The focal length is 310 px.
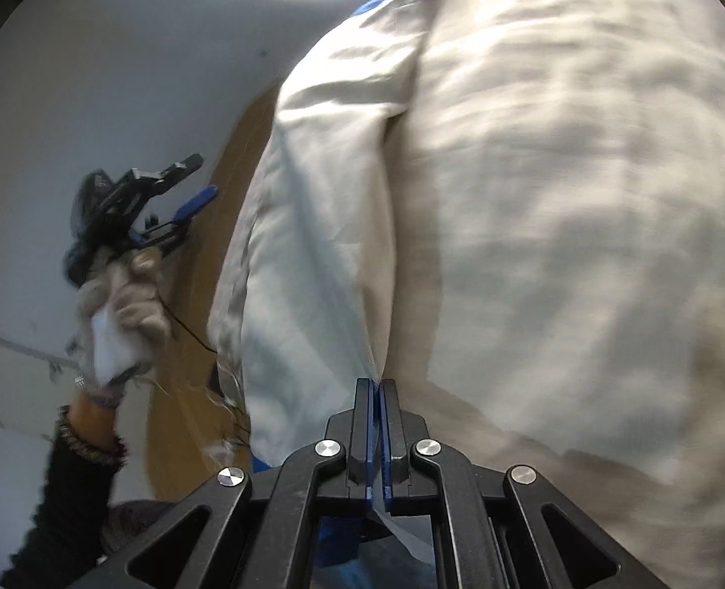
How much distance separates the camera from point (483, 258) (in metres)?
0.129

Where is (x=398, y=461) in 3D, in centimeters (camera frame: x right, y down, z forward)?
(1.0, 4.4, 7.4)

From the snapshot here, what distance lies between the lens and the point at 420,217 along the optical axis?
164 mm

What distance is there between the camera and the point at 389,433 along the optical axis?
0.087m

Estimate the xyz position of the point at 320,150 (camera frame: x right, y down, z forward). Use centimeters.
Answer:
(-2.8, -9.8, 19.5)

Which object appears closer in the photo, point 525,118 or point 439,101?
point 525,118

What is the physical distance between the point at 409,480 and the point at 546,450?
56 millimetres

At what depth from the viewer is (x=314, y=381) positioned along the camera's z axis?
0.174 m

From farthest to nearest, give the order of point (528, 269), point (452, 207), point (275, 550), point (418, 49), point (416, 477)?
point (418, 49) > point (452, 207) > point (528, 269) > point (416, 477) > point (275, 550)

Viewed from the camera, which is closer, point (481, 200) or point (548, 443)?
point (548, 443)

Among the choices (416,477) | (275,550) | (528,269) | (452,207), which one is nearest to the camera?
(275,550)

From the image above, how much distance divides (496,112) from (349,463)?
179mm

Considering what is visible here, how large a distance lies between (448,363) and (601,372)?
6.4cm

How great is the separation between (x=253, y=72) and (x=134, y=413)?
271.9 cm

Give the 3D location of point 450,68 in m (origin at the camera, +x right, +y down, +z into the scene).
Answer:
(0.064, -0.167, 0.178)

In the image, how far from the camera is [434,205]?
0.158 meters

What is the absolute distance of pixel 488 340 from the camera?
117mm

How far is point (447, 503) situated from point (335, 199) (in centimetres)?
15.5

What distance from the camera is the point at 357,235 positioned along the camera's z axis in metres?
0.153

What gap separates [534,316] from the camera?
0.345 feet

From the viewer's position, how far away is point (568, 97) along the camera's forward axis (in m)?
0.108

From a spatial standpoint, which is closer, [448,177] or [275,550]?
[275,550]

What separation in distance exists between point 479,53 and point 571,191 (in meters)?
0.141
